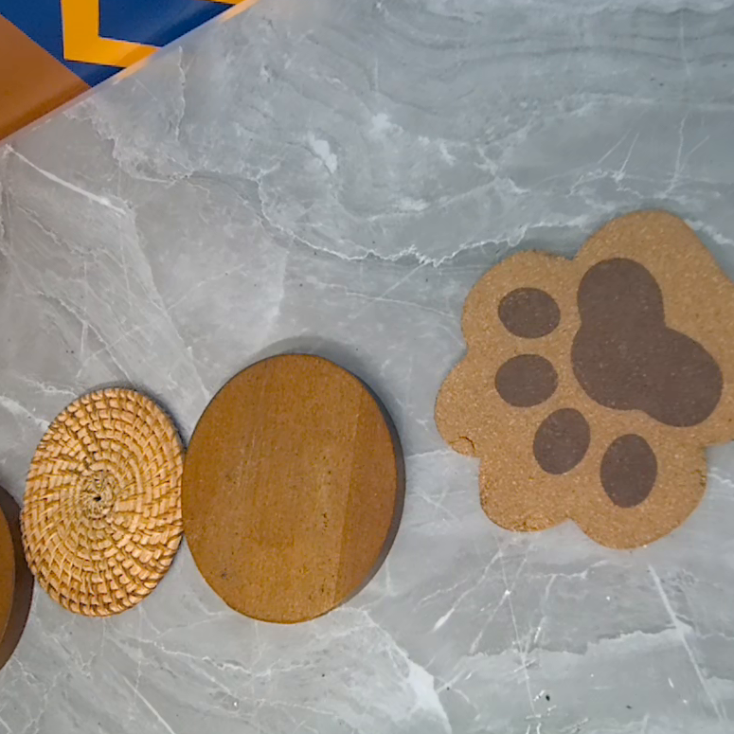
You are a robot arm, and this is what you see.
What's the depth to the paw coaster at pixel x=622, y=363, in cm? Maybe 24.1 cm.
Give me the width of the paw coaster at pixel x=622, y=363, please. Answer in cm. Close to 11.5 cm.
